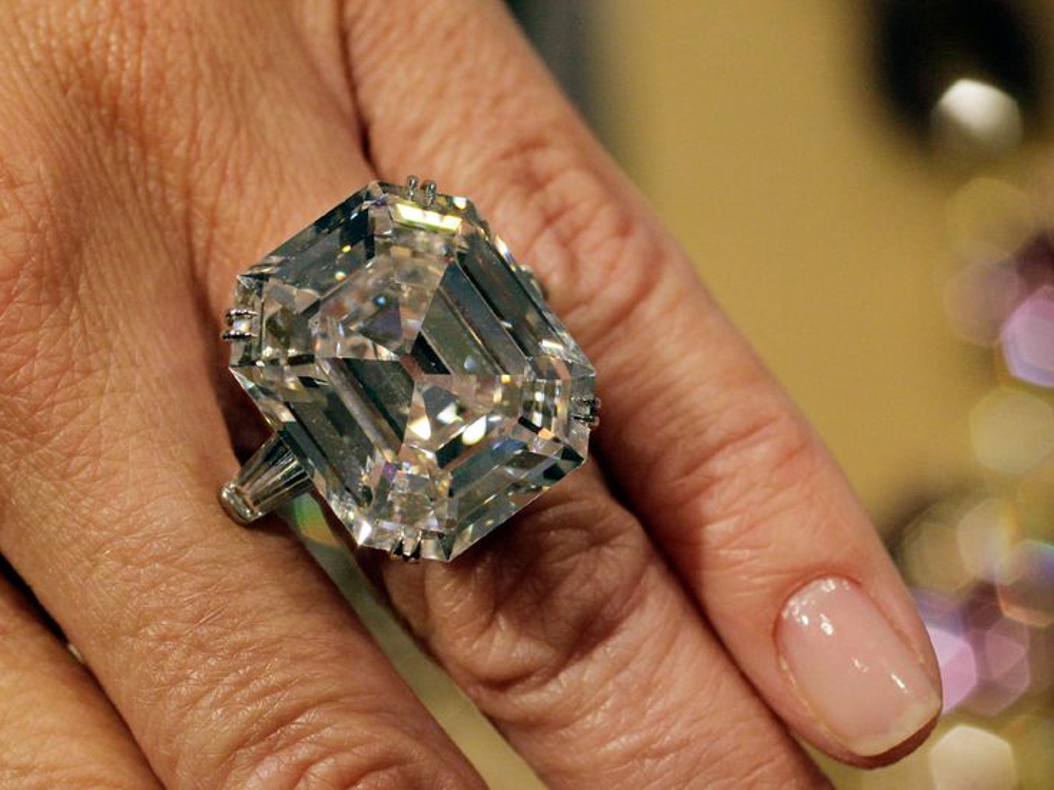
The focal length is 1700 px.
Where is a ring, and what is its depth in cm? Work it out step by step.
Position in the image: (405, 374)
Opposite edges: (294, 236), (514, 511)
Span in the image = √((514 - 294)² + (511 - 236)²) = 352 px
Physical span ≈ 2.1 cm
Depth = focal length · physical span / span in the image = 1700 · 2.1 / 352 = 10.1 cm
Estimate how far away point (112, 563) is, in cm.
10.7
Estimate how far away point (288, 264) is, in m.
0.10
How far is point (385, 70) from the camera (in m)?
0.13
